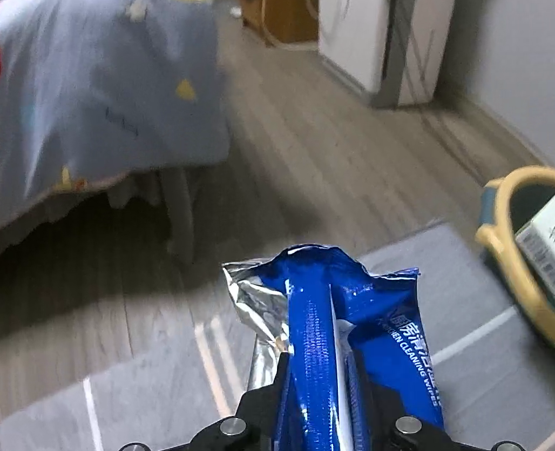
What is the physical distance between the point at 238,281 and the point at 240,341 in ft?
0.391

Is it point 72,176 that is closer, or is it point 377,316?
point 377,316

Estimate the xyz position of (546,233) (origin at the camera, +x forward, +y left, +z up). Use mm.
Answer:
(136, -142, 2)

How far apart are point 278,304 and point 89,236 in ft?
2.235

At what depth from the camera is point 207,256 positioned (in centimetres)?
59.7

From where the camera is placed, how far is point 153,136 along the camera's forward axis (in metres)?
0.430

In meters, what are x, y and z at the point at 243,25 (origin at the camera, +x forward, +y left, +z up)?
(1.607, 0.221, 1.116)

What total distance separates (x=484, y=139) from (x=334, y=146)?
447 mm

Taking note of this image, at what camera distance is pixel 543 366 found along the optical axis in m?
0.195

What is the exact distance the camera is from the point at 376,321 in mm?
131

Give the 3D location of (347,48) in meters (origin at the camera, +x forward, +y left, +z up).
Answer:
(0.901, -0.192, 0.548)

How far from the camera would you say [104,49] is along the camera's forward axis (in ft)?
1.124

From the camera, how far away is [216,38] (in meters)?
0.405

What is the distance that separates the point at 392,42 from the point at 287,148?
39.8 centimetres

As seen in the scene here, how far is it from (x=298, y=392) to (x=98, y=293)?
59.3 centimetres

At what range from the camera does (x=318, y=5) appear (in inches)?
45.94

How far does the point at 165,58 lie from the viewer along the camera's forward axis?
0.386 meters

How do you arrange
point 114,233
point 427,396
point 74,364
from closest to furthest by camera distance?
point 427,396, point 74,364, point 114,233

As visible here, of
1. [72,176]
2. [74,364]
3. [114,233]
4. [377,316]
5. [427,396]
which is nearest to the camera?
[427,396]

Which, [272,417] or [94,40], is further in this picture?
[94,40]

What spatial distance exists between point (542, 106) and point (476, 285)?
2.203 feet

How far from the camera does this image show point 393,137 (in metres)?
0.801

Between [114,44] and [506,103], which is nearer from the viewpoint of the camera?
[114,44]
